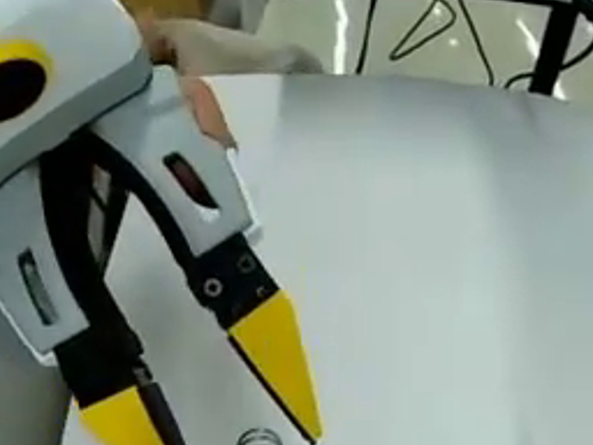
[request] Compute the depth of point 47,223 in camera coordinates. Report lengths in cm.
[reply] 14.5
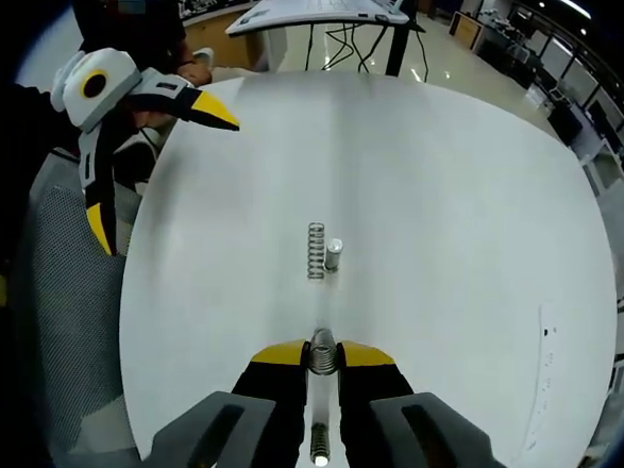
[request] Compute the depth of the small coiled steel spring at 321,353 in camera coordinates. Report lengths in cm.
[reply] 10.4
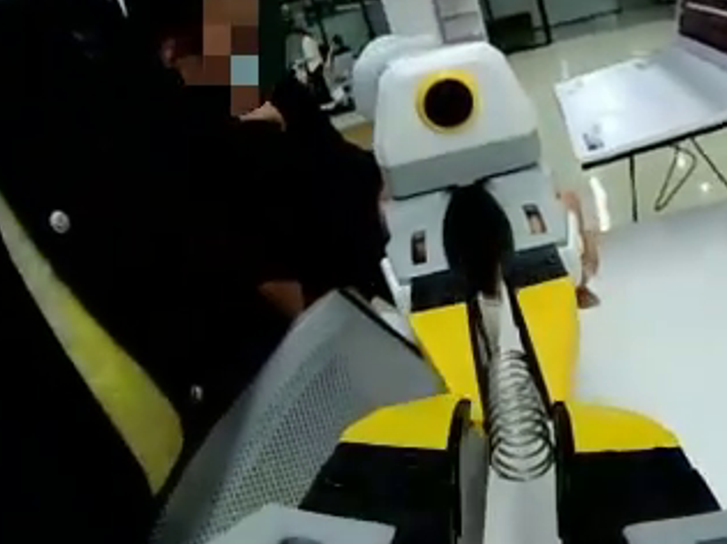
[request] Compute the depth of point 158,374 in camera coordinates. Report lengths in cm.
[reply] 22.5
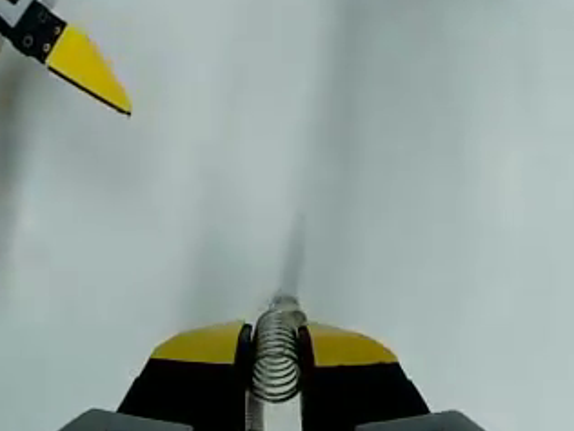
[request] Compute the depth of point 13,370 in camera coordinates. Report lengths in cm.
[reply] 20.6
